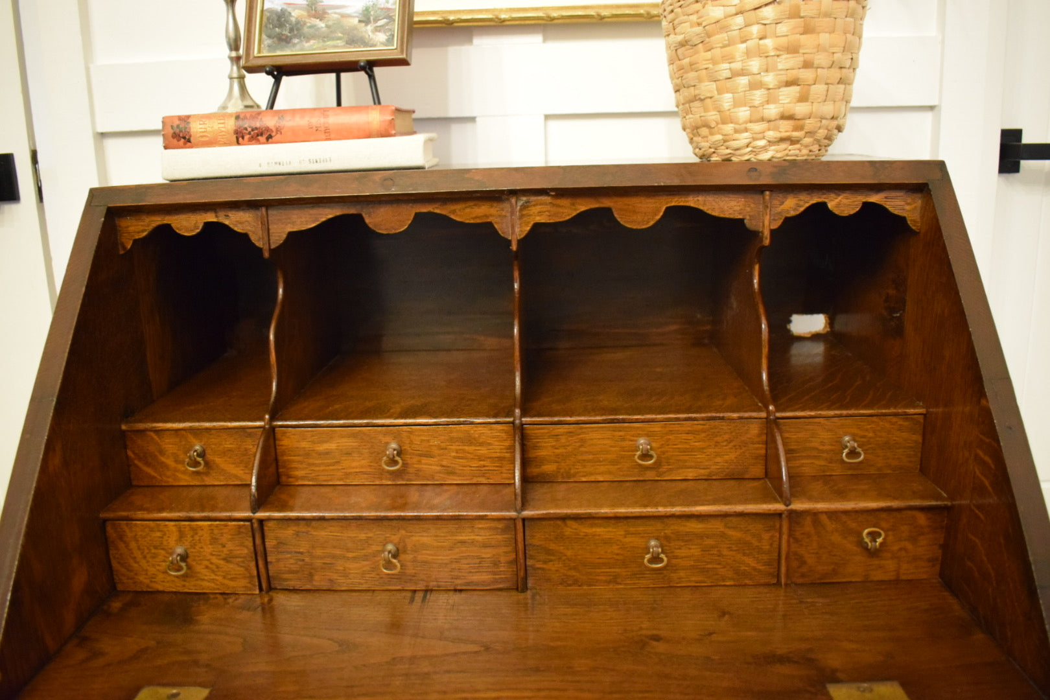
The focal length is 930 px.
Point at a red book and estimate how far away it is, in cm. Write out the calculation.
Location: (284, 126)
Edge pixels: (165, 132), (411, 120)
Size in pixels = √((411 − 165)² + (132 − 120)²) = 246 px
True size ≈ 22.0 cm
Distance = focal length × true size / size in pixels = 930 × 22.0 / 246 = 83.2 cm
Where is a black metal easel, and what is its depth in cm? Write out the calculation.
Location: (338, 81)
Edge pixels: (273, 82), (375, 80)
Size in pixels = √((375 − 273)² + (82 − 80)²) = 102 px
True size ≈ 10.0 cm
Distance = focal length × true size / size in pixels = 930 × 10.0 / 102 = 91.2 cm
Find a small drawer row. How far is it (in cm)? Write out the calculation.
Location: (547, 552)
Edge pixels: (113, 559), (938, 546)
Size in pixels = √((938 − 113)² + (559 − 546)²) = 825 px
True size ≈ 74.5 cm
Distance = focal length × true size / size in pixels = 930 × 74.5 / 825 = 84.0 cm
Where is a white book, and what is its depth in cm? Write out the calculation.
Location: (299, 157)
Edge pixels: (161, 165), (431, 150)
Size in pixels = √((431 − 161)² + (165 − 150)²) = 270 px
True size ≈ 24.1 cm
Distance = focal length × true size / size in pixels = 930 × 24.1 / 270 = 83.0 cm
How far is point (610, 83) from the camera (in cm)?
106.8
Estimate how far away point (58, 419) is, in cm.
78.9
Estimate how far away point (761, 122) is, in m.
0.81
